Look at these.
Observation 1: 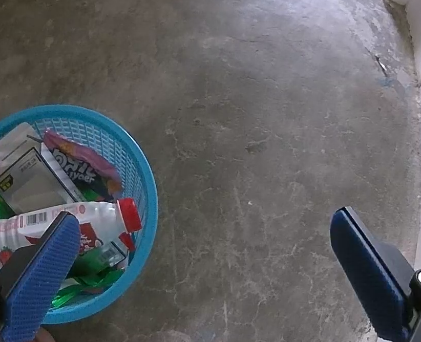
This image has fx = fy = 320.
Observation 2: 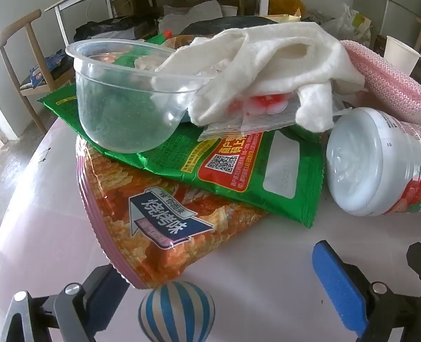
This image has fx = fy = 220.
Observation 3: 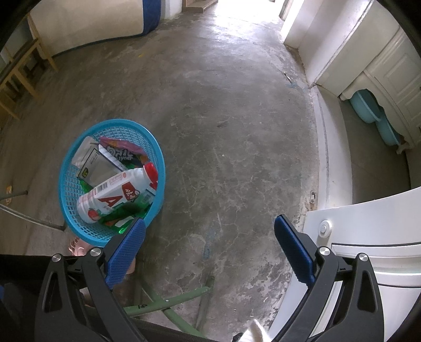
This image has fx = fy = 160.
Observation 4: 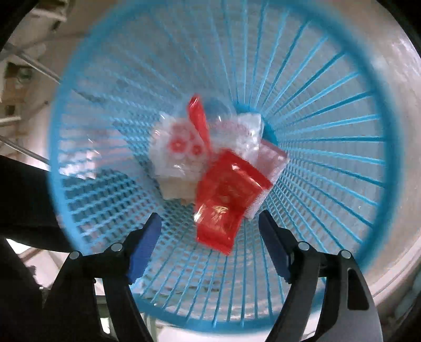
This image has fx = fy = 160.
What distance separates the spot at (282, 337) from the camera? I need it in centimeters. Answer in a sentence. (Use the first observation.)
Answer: The camera depth at the spot at (282, 337) is 44.3 cm.
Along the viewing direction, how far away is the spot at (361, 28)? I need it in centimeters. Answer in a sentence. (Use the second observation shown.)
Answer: The spot at (361, 28) has a depth from the camera of 107.9 cm.
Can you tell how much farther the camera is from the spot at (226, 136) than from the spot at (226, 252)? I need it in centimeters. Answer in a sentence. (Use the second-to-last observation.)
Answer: The camera's distance to the spot at (226, 136) is greater than its distance to the spot at (226, 252) by 9.1 cm.
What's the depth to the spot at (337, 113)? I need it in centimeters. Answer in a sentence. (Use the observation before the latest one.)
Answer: The camera depth at the spot at (337, 113) is 52.8 cm.
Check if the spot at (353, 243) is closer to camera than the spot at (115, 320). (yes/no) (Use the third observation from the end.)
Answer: no
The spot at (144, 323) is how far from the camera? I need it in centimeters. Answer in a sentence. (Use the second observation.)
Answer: Measured from the camera, the spot at (144, 323) is 12.8 cm away.
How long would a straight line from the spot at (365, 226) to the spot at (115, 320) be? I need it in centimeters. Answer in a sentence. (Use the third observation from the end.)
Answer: The actual distance between the spot at (365, 226) and the spot at (115, 320) is close to 24.7 cm.
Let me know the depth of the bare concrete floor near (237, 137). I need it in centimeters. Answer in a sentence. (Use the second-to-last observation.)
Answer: From the look of it, the bare concrete floor near (237, 137) is 50.4 cm from the camera.
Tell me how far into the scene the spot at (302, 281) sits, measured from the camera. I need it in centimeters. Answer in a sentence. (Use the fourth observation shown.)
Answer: The spot at (302, 281) lies at roughly 5.3 cm from the camera.
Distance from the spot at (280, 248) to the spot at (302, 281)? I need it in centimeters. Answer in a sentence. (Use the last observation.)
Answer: The spot at (302, 281) and the spot at (280, 248) are 3.2 cm apart.
